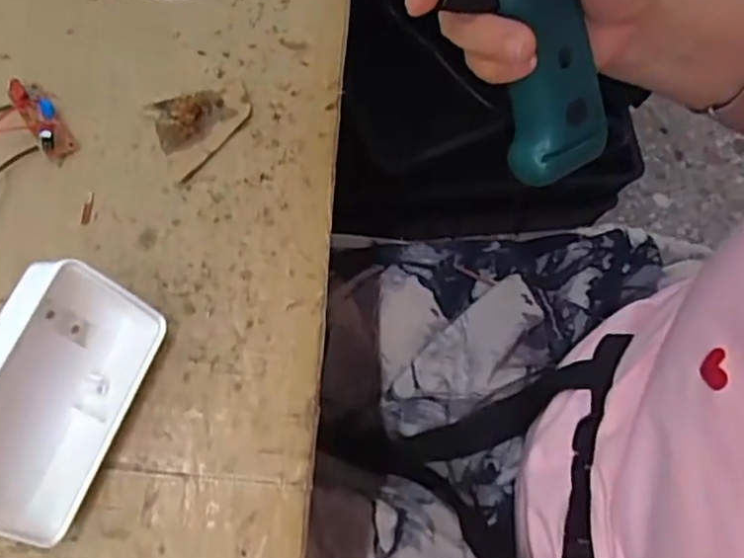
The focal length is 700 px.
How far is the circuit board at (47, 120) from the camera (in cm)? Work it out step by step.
Opposite edges: (16, 78), (67, 157)
True size ≈ 4.4 cm
Size in pixels = √((67 - 16)² + (157 - 78)²) = 94 px
Depth = focal length · true size / size in pixels = 700 · 4.4 / 94 = 32.8 cm
